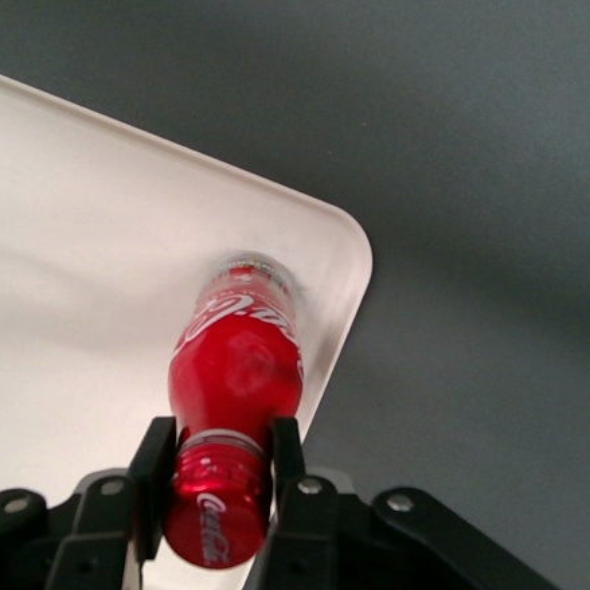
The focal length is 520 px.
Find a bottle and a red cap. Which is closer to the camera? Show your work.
Bottle: pixel (235, 370), depth: about 15.9 cm
Red cap: pixel (214, 527), depth: about 12.2 cm
Depths: 12.2 < 15.9
Answer: red cap
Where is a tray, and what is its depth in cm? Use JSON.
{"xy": [18, 247], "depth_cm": 30.0}
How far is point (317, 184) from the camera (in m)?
0.305
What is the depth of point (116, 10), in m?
0.291
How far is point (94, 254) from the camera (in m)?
0.302
